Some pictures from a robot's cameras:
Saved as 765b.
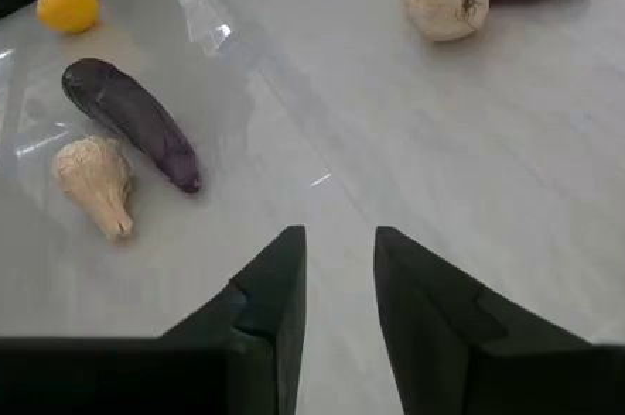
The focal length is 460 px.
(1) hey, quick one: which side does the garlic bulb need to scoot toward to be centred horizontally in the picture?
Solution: Right
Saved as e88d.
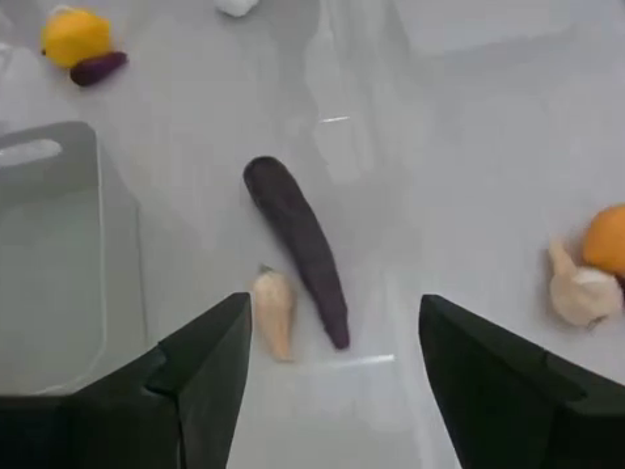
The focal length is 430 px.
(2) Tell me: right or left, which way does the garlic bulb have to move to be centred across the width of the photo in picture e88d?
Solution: Left
